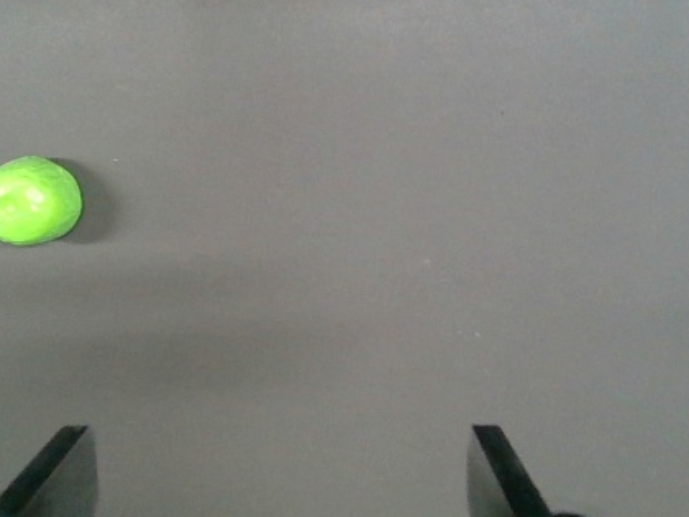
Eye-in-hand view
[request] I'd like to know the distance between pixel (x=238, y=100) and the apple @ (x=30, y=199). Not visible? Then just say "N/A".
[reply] 18.9 centimeters
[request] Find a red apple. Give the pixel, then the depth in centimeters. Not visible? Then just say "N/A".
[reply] N/A
